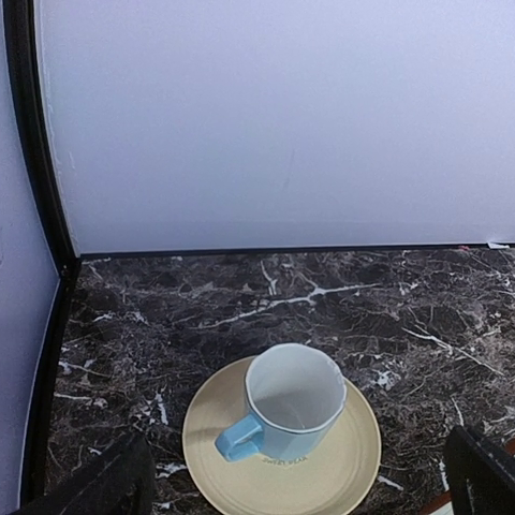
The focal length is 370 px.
Increasing the gripper's distance from the beige saucer @ (328, 482) requires a lateral move to the left.
Sliding the mug @ (295, 388) over to the beige saucer @ (328, 482) would move it in the image in this vertical direction: down.
